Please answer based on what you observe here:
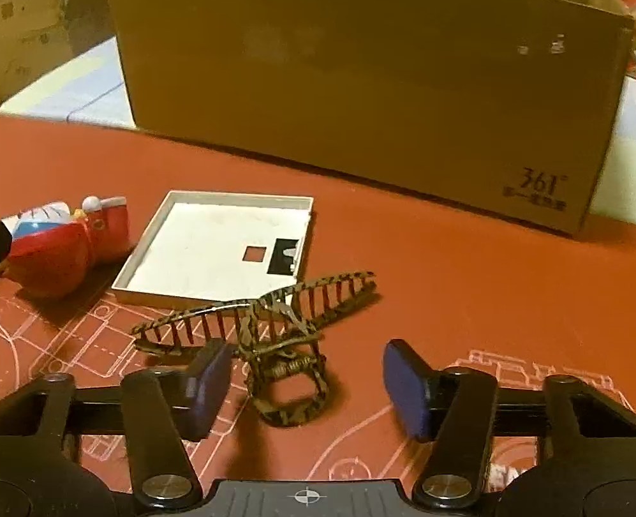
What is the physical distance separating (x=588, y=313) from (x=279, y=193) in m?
0.19

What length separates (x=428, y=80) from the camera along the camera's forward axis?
228 mm

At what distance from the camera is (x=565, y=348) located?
193 millimetres

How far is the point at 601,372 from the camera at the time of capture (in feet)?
0.59

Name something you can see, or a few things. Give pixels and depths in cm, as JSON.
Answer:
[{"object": "red mat", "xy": [531, 292], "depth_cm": 22.0}, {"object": "big brown box", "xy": [359, 74], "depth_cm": 24.4}]

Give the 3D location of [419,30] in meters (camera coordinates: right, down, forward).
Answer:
(0.051, -0.111, 0.213)

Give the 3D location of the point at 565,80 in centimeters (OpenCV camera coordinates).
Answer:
(11.9, -8.3, 19.5)

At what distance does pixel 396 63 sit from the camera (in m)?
0.23

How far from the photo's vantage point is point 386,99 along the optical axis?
0.810ft

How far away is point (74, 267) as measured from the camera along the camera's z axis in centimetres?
20.4

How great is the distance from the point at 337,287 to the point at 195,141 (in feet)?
0.61

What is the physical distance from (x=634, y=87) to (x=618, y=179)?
0.24 metres

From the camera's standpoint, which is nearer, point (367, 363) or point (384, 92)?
point (367, 363)

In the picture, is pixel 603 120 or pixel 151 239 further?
pixel 151 239

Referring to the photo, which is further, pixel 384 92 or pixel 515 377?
pixel 384 92

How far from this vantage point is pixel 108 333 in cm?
20.4

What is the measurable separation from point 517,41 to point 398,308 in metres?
0.14

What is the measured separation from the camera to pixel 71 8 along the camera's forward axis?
940mm
